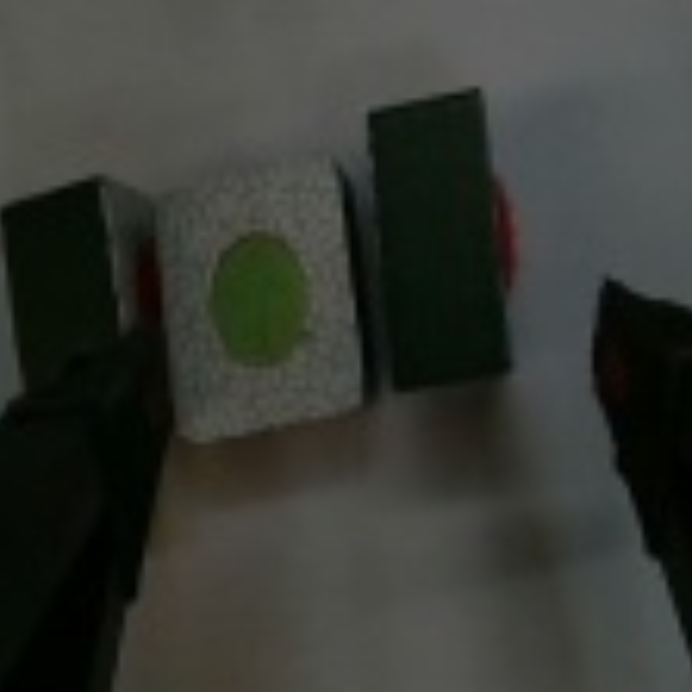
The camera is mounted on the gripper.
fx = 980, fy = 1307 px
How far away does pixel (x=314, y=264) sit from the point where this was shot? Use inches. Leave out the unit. 7.3
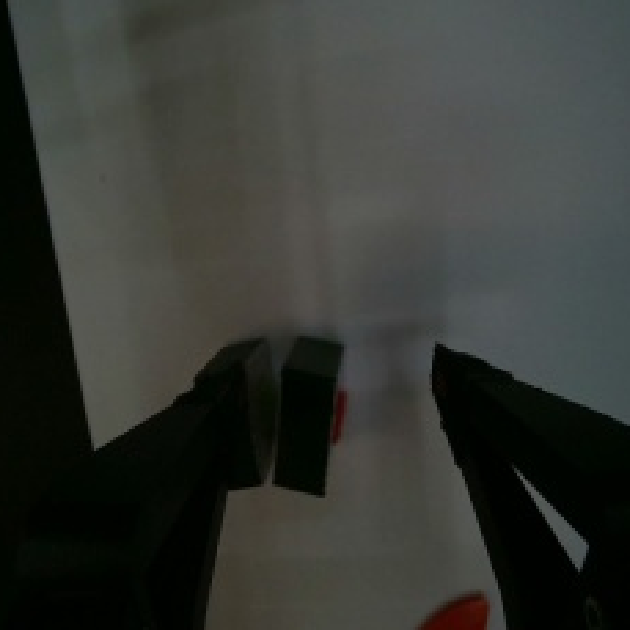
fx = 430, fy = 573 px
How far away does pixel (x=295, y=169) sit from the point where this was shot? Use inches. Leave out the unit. 7.2
